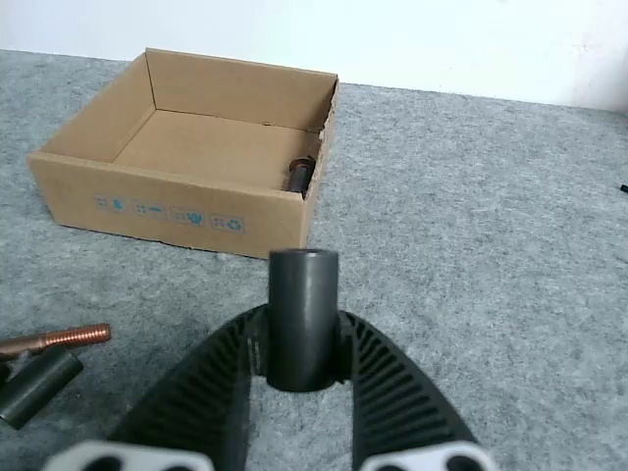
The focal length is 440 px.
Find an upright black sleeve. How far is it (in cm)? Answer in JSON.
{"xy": [303, 303], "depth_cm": 11.7}
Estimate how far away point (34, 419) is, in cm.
18.9
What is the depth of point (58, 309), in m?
0.228
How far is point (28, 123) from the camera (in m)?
0.348
